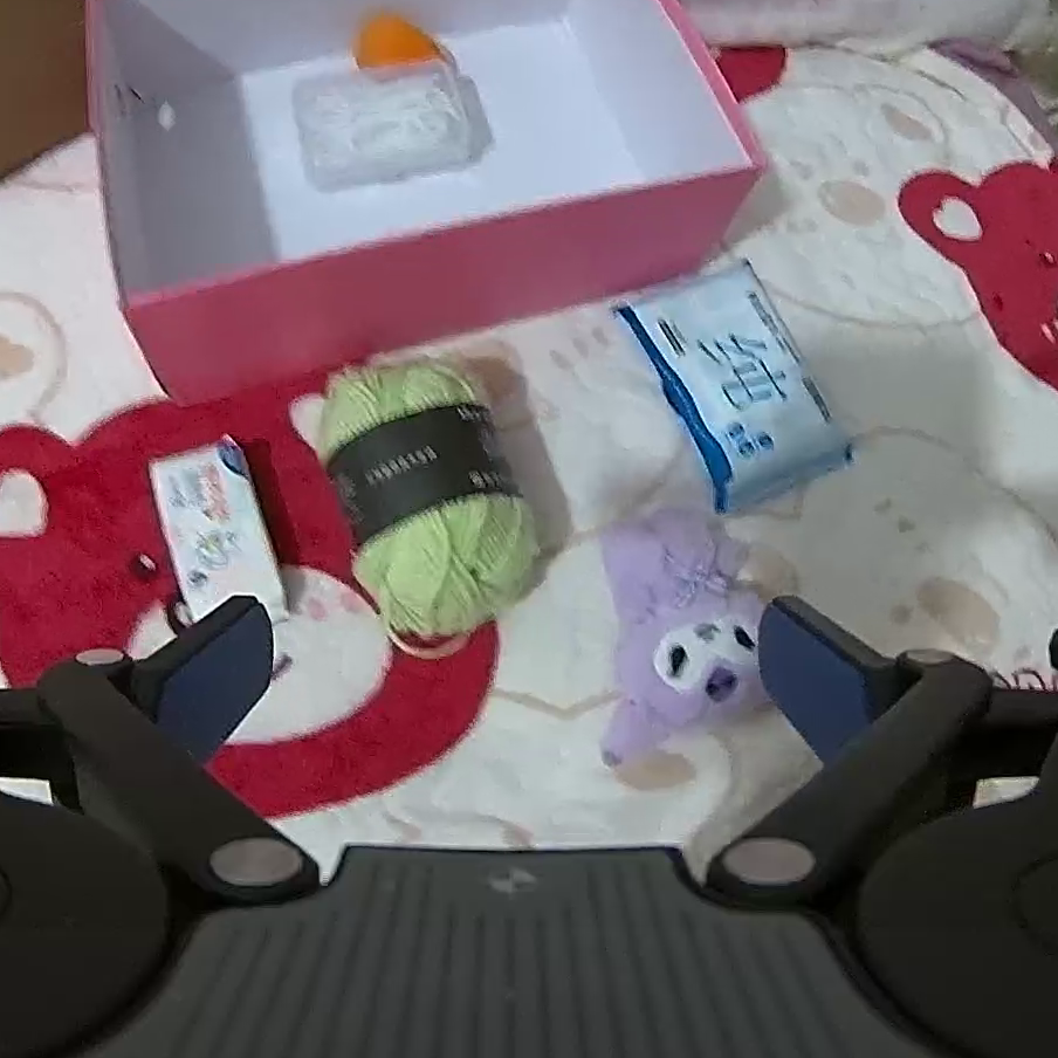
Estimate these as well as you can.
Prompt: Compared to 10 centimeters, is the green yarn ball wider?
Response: no

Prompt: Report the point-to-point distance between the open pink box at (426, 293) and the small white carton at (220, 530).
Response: It comes to 13.8 centimeters.

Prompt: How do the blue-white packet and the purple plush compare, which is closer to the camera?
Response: The purple plush is nearer.

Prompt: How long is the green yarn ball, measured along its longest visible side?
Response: 11.9 centimeters, roughly.

